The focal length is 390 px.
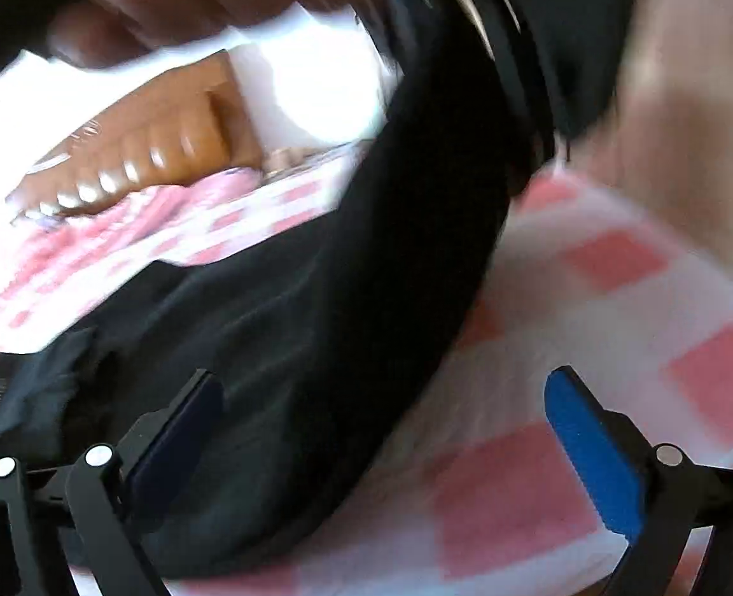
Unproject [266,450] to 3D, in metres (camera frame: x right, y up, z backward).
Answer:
(-0.047, -0.072, -0.172)

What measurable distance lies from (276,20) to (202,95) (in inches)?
71.18

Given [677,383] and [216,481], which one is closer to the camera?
[677,383]

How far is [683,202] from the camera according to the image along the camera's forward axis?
0.612 feet

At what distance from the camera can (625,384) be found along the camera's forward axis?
0.144 meters

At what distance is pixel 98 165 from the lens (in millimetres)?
1579

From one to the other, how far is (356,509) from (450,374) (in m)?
0.080

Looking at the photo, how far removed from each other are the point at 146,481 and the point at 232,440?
12.2 centimetres

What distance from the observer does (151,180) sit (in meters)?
1.612

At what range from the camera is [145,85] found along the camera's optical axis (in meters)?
1.472

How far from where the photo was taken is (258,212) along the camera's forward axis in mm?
505

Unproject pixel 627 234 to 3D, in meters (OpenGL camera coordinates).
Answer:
(0.176, 0.040, -0.222)

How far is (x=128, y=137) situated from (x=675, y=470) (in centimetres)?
207.9

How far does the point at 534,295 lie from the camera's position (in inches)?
8.34

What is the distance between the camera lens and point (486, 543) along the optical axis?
11.7 cm

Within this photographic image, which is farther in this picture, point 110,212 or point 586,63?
point 110,212

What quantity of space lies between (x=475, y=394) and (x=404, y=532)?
72 mm

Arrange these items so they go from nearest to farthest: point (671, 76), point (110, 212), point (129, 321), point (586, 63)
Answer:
point (586, 63)
point (671, 76)
point (129, 321)
point (110, 212)

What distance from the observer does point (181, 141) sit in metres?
1.554

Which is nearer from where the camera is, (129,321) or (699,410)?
(699,410)

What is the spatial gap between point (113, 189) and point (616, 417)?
211.1 centimetres

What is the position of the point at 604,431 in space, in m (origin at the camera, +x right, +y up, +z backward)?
(0.054, -0.032, -0.075)

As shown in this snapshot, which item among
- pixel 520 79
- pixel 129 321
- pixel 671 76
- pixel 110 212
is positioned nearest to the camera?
pixel 520 79
